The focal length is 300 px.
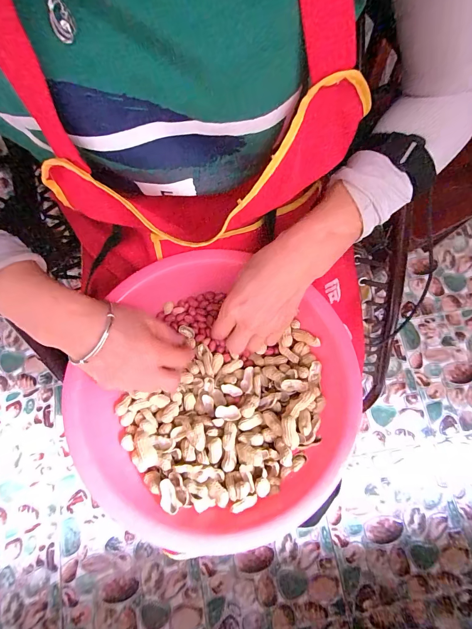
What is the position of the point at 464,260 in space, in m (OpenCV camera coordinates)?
(0.643, -0.153, 0.853)

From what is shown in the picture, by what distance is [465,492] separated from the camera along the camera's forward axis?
713mm

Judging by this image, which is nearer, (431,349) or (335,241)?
(335,241)

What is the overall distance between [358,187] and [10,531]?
95.1 centimetres

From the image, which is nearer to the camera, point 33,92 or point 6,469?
point 33,92

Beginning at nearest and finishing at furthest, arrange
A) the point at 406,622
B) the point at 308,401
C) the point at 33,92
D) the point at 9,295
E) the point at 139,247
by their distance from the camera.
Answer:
the point at 33,92 → the point at 9,295 → the point at 308,401 → the point at 139,247 → the point at 406,622

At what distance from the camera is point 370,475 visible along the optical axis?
2.412 ft

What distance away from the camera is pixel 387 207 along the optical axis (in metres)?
0.26

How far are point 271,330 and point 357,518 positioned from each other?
66.4 cm

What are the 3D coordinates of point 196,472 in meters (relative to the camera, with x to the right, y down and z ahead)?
(-0.036, 0.145, 0.278)

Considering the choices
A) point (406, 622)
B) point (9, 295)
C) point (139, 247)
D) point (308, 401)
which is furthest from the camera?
point (406, 622)

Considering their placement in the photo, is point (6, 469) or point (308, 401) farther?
point (6, 469)

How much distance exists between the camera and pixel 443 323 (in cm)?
81.2

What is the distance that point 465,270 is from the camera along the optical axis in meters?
0.85

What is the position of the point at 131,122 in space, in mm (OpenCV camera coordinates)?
(-61, -112, 177)

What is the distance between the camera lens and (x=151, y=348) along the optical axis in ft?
0.88

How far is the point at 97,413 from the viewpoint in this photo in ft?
0.95

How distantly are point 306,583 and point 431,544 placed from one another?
298mm

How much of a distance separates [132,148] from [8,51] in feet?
0.21

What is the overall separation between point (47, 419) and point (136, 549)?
36.3 centimetres

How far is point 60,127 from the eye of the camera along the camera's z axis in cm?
16.6

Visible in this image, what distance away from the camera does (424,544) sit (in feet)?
2.25

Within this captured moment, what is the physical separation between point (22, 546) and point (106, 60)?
92.4cm
